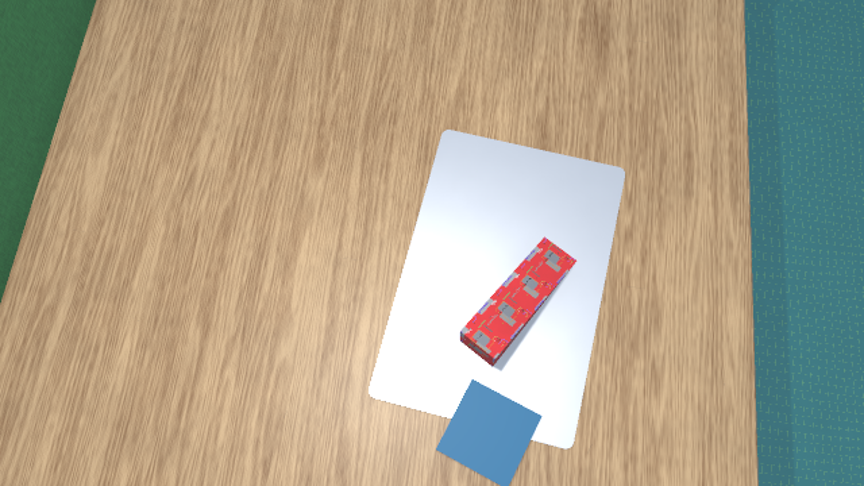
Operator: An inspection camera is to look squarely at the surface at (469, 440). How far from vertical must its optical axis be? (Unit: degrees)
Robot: 0
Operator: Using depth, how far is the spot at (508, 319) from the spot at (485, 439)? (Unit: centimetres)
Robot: 14.8
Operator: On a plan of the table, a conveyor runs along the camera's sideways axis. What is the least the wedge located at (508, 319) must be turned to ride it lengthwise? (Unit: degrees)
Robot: 50
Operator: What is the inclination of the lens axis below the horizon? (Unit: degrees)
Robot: 71
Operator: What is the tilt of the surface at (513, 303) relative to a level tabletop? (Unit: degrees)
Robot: 18
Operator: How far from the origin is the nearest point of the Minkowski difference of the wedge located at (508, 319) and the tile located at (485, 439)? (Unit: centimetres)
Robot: 2.5
